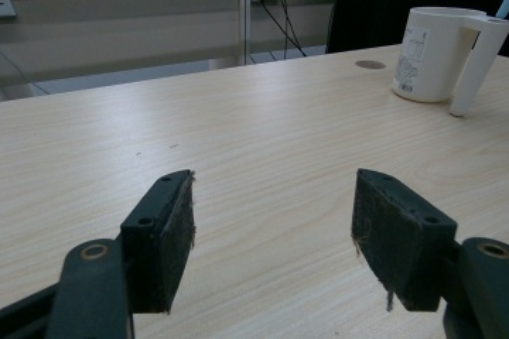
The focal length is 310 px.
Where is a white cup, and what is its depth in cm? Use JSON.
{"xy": [443, 31], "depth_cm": 32.2}
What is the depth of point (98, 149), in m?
0.284
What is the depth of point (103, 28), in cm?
126.4
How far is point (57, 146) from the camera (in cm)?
28.8
